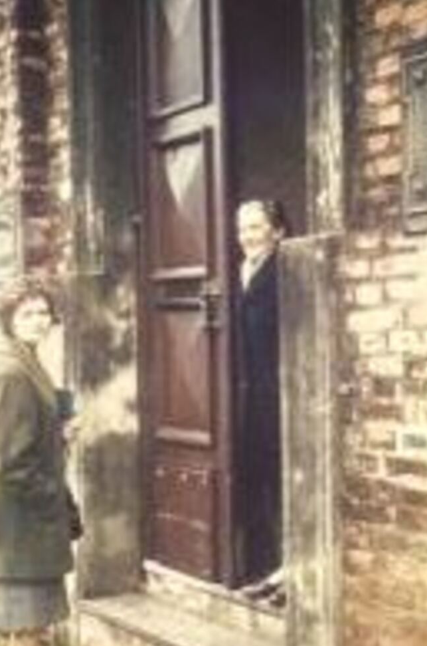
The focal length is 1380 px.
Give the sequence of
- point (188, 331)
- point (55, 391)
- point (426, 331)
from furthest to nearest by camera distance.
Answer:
1. point (188, 331)
2. point (55, 391)
3. point (426, 331)

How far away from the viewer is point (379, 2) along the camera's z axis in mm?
4413

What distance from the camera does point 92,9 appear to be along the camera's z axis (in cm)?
639

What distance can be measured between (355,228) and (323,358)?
442mm

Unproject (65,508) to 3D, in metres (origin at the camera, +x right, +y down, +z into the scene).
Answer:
(-0.55, 0.70, 5.15)

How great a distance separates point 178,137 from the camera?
20.7ft

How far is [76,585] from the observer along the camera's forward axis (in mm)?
6449

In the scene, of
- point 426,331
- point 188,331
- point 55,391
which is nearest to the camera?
point 426,331

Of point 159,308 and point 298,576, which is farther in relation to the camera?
point 159,308

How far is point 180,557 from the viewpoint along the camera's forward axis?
20.9ft

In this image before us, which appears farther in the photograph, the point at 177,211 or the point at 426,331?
the point at 177,211

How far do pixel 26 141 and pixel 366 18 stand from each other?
2639 mm

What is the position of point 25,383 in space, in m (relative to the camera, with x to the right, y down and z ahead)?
(-0.69, 0.22, 5.04)

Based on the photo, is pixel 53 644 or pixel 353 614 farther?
pixel 53 644

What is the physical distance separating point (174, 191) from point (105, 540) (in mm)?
1669

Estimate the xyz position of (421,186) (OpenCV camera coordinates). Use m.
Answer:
(0.63, -0.42, 4.22)

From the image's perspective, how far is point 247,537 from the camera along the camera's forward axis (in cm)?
604

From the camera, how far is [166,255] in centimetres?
645

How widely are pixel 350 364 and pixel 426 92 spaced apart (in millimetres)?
927

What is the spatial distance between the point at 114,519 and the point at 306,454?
6.61 feet

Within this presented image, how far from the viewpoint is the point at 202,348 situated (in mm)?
6180

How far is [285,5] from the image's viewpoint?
6.06 m

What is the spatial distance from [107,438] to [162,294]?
72 cm
